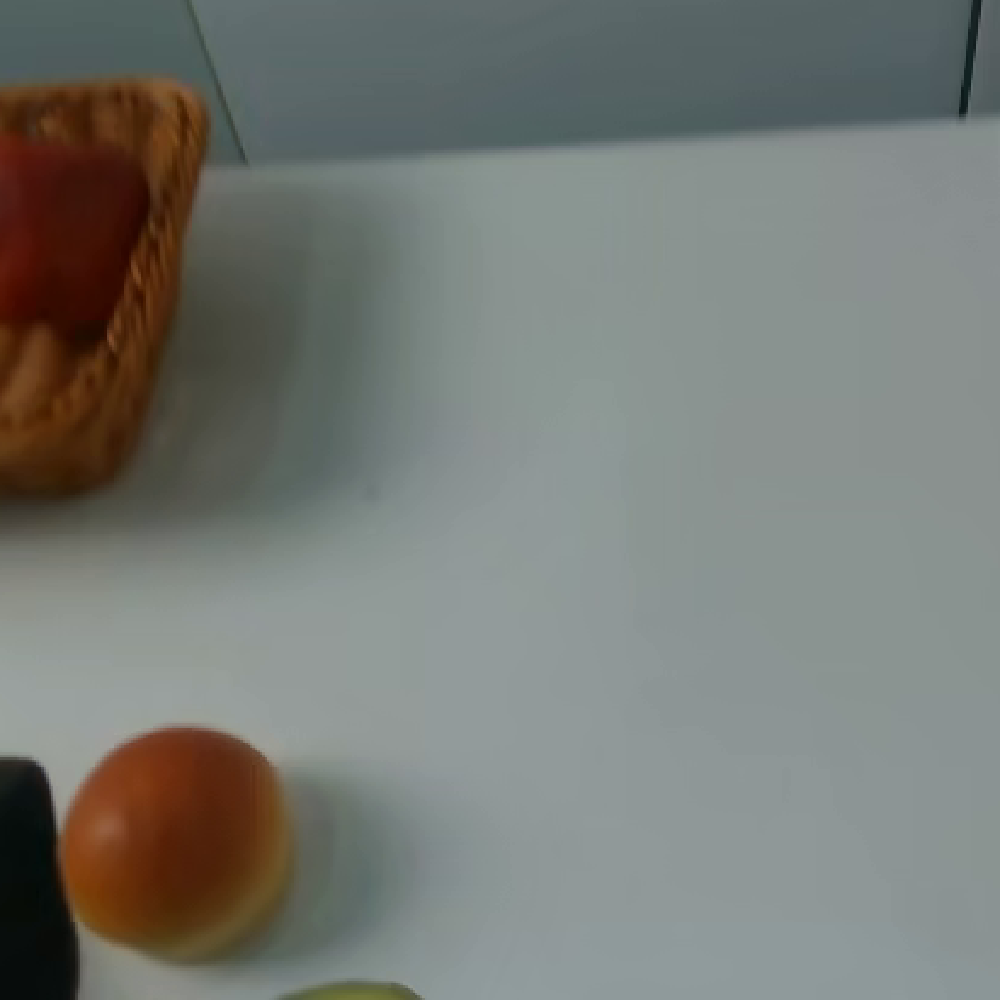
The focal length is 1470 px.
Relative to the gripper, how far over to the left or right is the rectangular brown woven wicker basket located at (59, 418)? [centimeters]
Probably 16.6cm to the left.
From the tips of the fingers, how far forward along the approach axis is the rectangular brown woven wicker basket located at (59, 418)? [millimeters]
361mm or so.
